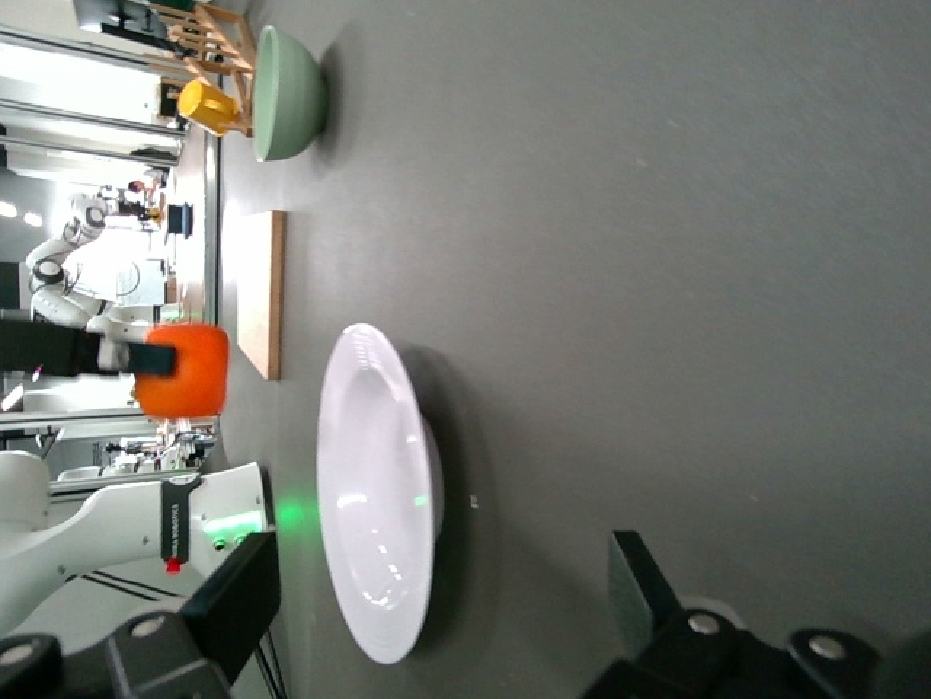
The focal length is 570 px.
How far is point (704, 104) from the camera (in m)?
0.184
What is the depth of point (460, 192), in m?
0.329
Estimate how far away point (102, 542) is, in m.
0.764
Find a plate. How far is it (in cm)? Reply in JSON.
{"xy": [380, 481], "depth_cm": 41.0}
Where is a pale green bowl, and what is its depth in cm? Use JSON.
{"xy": [288, 91], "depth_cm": 54.2}
